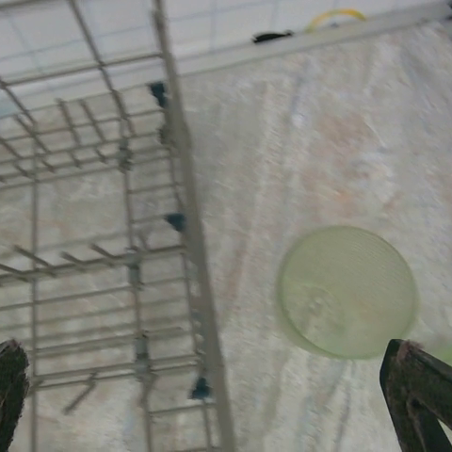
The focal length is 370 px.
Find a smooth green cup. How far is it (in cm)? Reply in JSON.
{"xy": [347, 287], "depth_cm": 21.5}
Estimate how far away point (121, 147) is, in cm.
36.4
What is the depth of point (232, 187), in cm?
37.0
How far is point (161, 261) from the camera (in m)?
0.350
